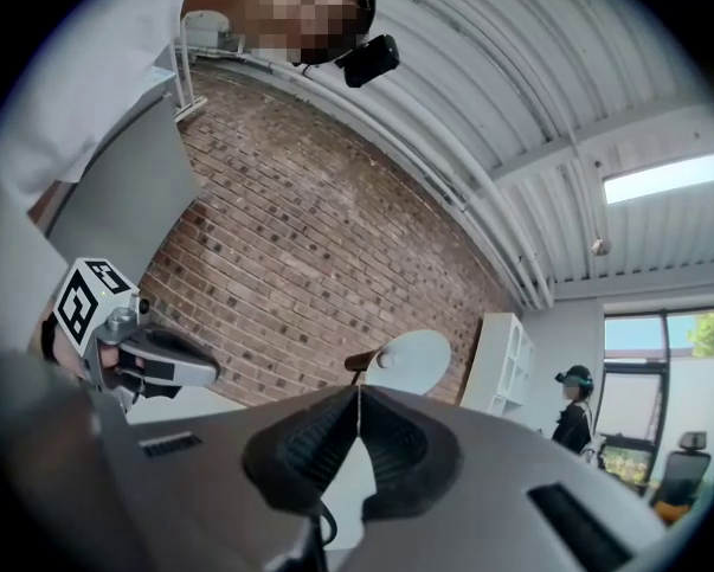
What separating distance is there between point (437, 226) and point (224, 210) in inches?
55.65

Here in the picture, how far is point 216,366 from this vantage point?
0.521ft

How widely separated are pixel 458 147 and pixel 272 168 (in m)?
1.137

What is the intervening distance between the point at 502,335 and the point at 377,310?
1.085 meters

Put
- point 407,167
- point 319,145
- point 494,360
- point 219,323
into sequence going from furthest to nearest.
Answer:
point 407,167 → point 494,360 → point 319,145 → point 219,323

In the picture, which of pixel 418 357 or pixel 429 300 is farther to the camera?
pixel 429 300

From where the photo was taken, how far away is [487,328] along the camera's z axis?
1.290 m

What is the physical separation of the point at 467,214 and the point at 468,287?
0.622 metres

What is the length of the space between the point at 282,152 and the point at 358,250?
735mm

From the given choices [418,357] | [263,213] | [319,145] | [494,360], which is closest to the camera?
[418,357]

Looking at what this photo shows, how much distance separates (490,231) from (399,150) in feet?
3.634

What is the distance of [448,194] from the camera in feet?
4.047

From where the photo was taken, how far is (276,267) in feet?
2.601

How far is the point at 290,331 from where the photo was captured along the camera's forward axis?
785 millimetres

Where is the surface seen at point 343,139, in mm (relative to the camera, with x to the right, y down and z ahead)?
(-94, -1022, 1049)

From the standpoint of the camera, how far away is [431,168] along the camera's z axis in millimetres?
1154

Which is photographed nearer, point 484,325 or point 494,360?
point 494,360

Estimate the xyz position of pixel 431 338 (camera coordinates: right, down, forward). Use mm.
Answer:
(114, 79, 254)

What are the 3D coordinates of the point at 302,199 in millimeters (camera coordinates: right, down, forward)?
(-289, -461, 882)

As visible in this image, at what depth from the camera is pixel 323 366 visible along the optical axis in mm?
828

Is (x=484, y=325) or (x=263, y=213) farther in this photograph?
(x=484, y=325)

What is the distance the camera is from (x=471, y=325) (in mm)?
1376

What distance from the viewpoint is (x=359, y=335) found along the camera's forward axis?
0.927 meters
